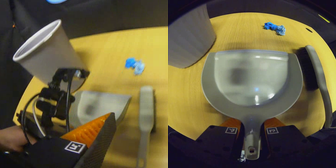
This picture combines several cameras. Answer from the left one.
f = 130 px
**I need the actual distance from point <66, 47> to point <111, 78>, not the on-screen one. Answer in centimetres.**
21.4 centimetres

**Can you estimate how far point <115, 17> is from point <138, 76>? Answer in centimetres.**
45.9 centimetres

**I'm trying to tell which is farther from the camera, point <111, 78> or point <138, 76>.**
Point <111, 78>

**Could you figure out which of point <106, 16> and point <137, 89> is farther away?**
Point <106, 16>

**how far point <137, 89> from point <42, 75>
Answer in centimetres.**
33.7 centimetres

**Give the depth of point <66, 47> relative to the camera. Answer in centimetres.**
43.7 centimetres

